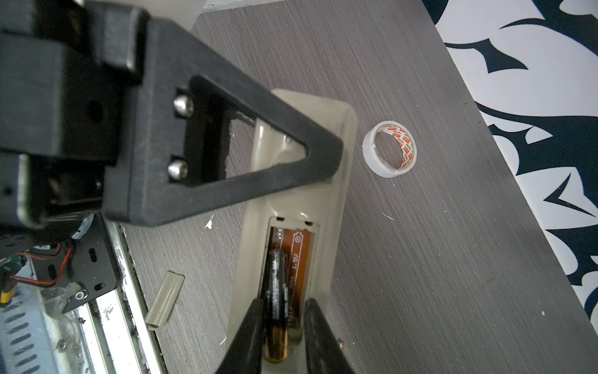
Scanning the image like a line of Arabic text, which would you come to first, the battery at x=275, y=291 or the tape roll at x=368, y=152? The tape roll.
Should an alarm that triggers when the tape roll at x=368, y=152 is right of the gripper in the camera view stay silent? No.
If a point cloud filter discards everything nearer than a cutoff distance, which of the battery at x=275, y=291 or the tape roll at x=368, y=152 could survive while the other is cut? The tape roll.
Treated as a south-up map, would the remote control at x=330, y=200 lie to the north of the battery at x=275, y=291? No.
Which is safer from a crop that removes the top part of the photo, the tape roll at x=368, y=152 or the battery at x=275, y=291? The battery.
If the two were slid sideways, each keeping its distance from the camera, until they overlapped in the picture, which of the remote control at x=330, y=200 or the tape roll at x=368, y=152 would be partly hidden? The tape roll.
